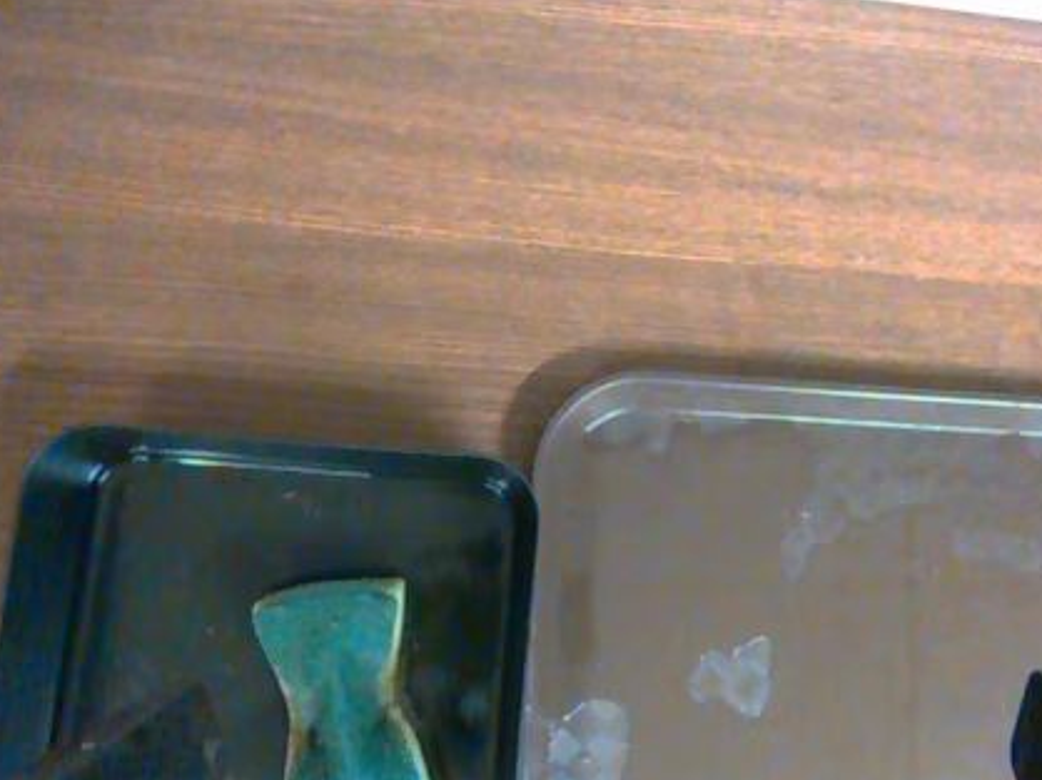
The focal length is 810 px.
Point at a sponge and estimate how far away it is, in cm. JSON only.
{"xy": [330, 624], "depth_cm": 30.6}
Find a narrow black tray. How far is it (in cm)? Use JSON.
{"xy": [175, 522], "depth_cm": 33.0}
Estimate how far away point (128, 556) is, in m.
0.33
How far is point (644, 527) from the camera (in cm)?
35.9
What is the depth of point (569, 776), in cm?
33.8
